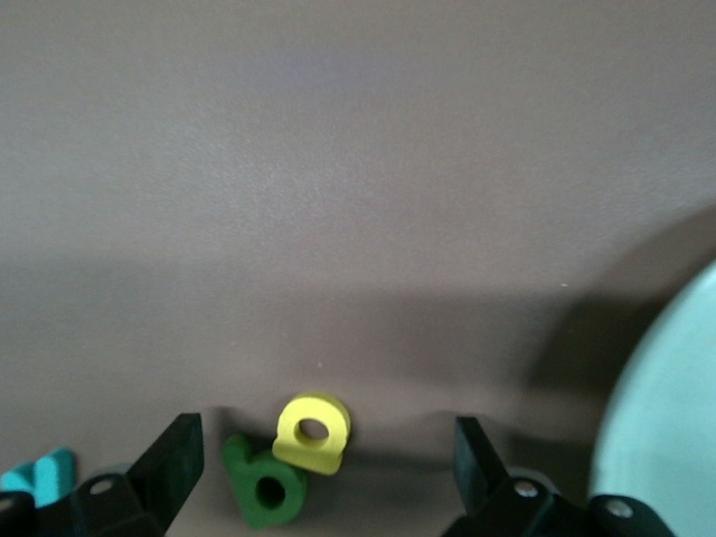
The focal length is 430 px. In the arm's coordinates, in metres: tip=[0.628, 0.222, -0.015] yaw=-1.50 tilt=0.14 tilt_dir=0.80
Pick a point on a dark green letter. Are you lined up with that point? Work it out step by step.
Dark green letter: pixel (264, 483)
Going straight down, the gripper lands at: (332, 427)
Offset right in the picture ~ -0.022 m
Offset up in the picture ~ -0.014 m
Picture right, in the arm's axes = (cos(yaw), sin(yaw)) = (cos(-1.50), sin(-1.50)) = (0.071, -0.997)
Picture up, in the arm's axes = (-sin(yaw), cos(yaw)) = (0.997, 0.071)
Move = offset right * picture right + offset up * picture up = -0.022 * (0.071, -0.997) + (-0.014) * (0.997, 0.071) = (-0.016, 0.021) m
Goal = tip + move = (0.628, 0.222) + (-0.016, 0.021) = (0.612, 0.243) m
Distance to move = sqrt((-0.016)**2 + 0.021**2) = 0.026 m
Lined up (within 0.02 m)? 0.026 >= 0.02, so no
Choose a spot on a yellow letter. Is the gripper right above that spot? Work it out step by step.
Yellow letter: pixel (311, 432)
Going straight down, the gripper lands at: (332, 427)
Offset right in the picture ~ -0.006 m
Offset up in the picture ~ 0.002 m
Picture right, in the arm's axes = (cos(yaw), sin(yaw)) = (cos(-1.50), sin(-1.50)) = (0.071, -0.997)
Picture up, in the arm's axes = (-sin(yaw), cos(yaw)) = (0.997, 0.071)
Move = offset right * picture right + offset up * picture up = -0.006 * (0.071, -0.997) + 0.002 * (0.997, 0.071) = (0.002, 0.006) m
Goal = tip + move = (0.628, 0.222) + (0.002, 0.006) = (0.630, 0.228) m
Distance to move = sqrt(0.002**2 + 0.006**2) = 0.006 m
Lined up (within 0.02 m)? 0.006 < 0.02, so yes
